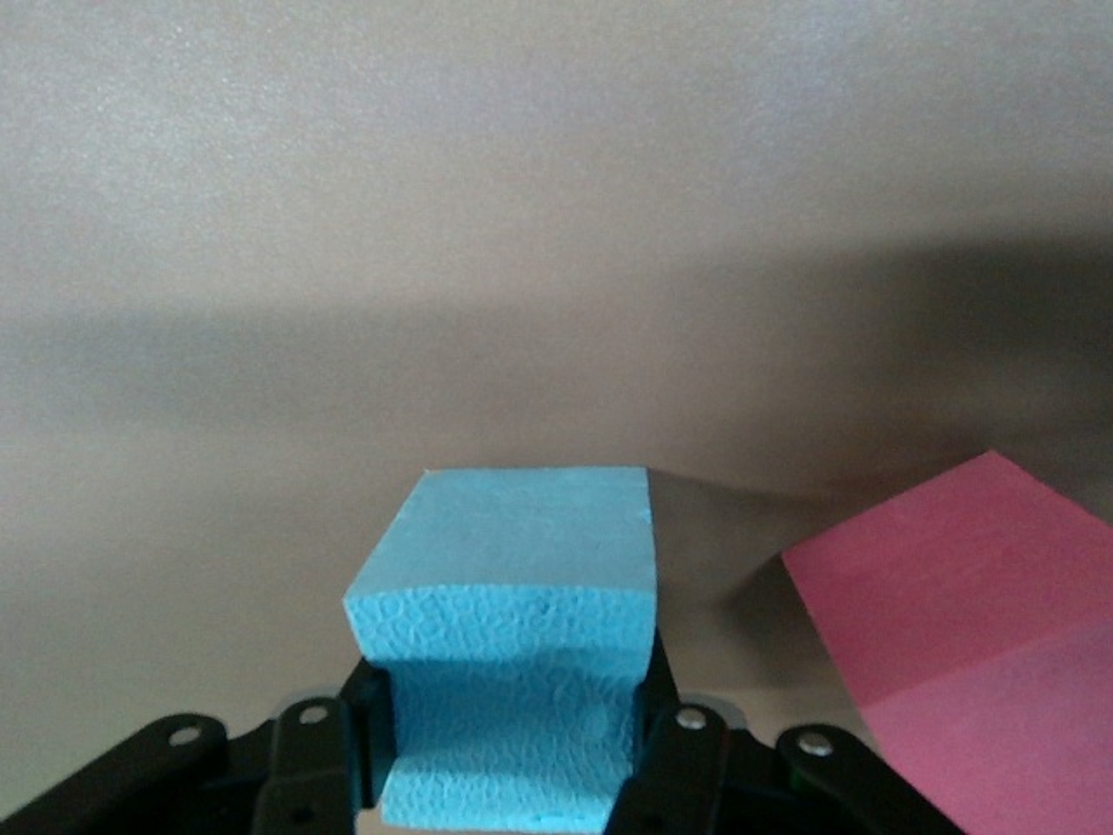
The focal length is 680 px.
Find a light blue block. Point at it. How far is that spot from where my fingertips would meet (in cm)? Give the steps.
Where the fingertips would meet: pixel (519, 679), depth ≈ 16.4 cm
Light blue block: pixel (505, 599), depth ≈ 12.3 cm
Forward = object depth - fingertip depth = 12.3 - 16.4 = -4.1 cm
Right of the fingertips ≈ 0.0 cm
Down from the fingertips ≈ -3.1 cm
Straight-line distance = sqrt(forward^2 + right^2 + down^2) = sqrt((-4.1)^2 + 0.0^2 + (-3.1)^2) = 5.1 cm
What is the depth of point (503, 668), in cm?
12.7
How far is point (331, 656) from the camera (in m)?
0.201
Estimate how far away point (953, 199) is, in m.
0.149
